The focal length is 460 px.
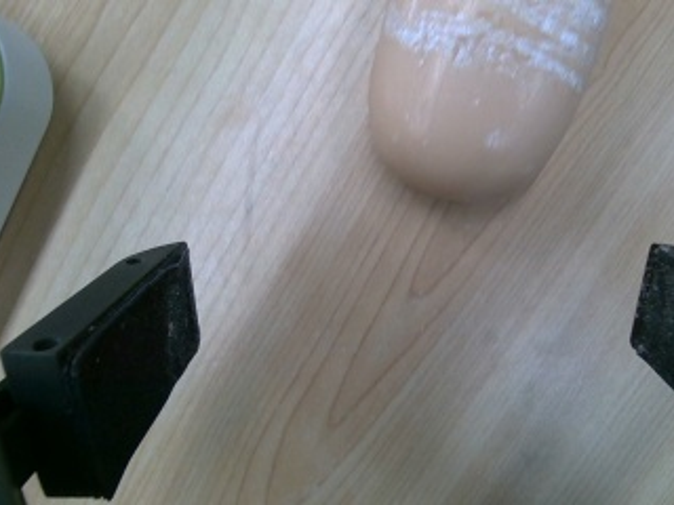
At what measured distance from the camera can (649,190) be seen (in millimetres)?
137

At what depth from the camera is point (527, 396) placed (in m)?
0.15

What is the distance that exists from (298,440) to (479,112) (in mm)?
116

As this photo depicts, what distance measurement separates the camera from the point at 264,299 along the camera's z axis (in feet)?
0.49

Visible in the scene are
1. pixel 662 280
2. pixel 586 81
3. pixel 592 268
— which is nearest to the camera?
pixel 662 280

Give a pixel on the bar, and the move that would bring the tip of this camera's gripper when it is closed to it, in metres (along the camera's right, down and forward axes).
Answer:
(489, 95), offset (0.021, -0.041, 0.001)

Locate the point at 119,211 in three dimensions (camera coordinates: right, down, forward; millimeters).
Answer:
(-68, -13, 149)

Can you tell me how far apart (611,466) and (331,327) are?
0.346 feet

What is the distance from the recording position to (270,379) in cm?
15.1

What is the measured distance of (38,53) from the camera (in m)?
0.14

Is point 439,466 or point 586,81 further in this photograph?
point 439,466

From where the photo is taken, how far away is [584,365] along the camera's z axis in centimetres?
14.4

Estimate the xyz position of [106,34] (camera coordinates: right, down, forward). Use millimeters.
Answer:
(-70, -67, 144)

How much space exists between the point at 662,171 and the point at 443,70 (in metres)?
0.08

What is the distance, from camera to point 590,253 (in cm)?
14.0

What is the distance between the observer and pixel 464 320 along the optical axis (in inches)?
5.70

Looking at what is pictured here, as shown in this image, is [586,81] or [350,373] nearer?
[586,81]

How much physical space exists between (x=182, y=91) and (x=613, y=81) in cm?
13.3
